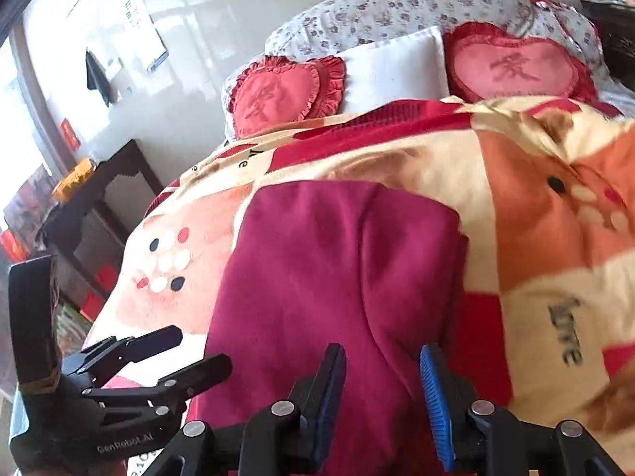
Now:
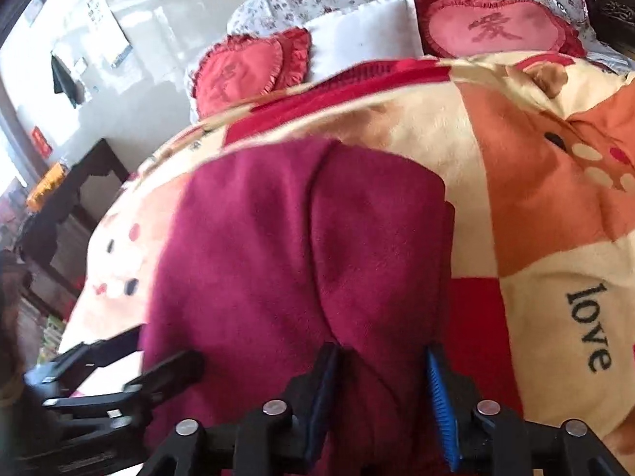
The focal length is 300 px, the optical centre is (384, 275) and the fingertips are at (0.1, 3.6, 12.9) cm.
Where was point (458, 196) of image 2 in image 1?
[471, 230]
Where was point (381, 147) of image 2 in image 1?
[415, 189]
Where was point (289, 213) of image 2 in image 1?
[345, 238]
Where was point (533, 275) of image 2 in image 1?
[525, 292]
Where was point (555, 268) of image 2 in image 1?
[542, 288]
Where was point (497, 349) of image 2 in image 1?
[494, 351]
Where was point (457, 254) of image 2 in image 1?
[468, 274]
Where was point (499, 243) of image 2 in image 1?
[502, 267]
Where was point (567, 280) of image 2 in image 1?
[550, 297]
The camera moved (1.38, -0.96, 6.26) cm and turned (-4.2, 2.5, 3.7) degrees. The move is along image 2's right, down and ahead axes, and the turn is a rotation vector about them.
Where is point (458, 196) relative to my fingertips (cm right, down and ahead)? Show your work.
Same point in image 1: (471, 230)
Lens distortion: small
Without the rotation = (471, 230) rotated by (4.2, -2.5, -3.7) degrees = (454, 203)
Disparity in y = 203 - 196 = 7 px, too small to triangulate
Estimated depth ~ 20.1 cm
Right of the camera ~ 5.2 cm
Down from the camera ~ -5.5 cm
From the fingertips = (right, down, depth) - fingertips = (5.2, -5.5, 20.1) - (0.1, 3.6, 12.9) = (5.1, -9.1, 7.2) cm
Between the fingers? no
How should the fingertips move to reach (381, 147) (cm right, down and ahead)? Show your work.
Same point in image 1: (415, 189)
Lens distortion: too large to triangulate
Estimated depth ~ 22.7 cm
Right of the camera ~ -0.3 cm
Down from the camera ~ -10.4 cm
From the fingertips = (right, down, depth) - fingertips = (-0.3, -10.4, 22.7) - (0.1, 3.6, 12.9) = (-0.4, -14.0, 9.8) cm
Between the fingers? no
